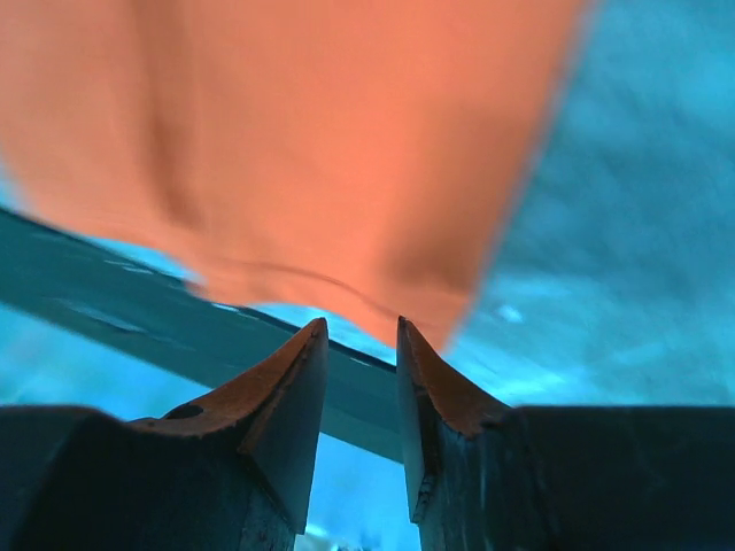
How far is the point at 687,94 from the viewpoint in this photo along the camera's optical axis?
105mm

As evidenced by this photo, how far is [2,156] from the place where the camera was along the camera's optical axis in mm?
208

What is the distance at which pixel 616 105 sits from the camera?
11.1 centimetres

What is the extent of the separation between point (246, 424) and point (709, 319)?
0.16 m

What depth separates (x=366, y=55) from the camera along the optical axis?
122 mm

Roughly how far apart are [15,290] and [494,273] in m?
0.33

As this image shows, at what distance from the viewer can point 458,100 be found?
0.403ft

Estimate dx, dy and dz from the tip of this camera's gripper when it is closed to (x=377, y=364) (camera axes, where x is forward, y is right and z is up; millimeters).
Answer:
(92, 6, -30)

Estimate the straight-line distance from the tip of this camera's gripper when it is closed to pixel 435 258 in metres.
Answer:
0.04

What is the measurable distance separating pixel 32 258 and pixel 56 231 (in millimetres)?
45

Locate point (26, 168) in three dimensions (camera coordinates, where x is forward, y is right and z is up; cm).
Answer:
(20.9, -16.4, 4.9)

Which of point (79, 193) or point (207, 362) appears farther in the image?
point (207, 362)

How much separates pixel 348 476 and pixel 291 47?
1.213ft

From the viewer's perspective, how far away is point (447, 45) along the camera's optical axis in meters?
0.11

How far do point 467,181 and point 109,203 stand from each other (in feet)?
0.55

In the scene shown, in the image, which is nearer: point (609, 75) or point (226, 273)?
point (609, 75)

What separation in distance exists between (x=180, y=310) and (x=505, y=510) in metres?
0.26

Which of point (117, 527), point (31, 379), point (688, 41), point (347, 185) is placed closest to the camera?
point (117, 527)

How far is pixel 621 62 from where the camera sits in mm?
104

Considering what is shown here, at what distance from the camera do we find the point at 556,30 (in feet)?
0.34

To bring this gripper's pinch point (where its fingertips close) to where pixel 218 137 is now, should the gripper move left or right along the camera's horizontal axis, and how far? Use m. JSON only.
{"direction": "left", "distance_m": 0.051}

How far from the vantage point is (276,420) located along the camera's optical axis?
0.272 ft

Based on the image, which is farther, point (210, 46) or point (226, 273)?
point (226, 273)

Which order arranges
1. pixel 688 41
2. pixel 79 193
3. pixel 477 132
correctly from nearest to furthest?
pixel 688 41
pixel 477 132
pixel 79 193

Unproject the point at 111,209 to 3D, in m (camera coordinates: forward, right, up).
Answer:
(0.212, -0.125, 0.030)

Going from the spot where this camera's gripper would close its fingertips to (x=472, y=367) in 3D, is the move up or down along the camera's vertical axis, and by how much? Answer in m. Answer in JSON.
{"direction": "down", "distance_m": 0.027}

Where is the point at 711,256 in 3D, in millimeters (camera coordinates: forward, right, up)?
(134, 100, 5)
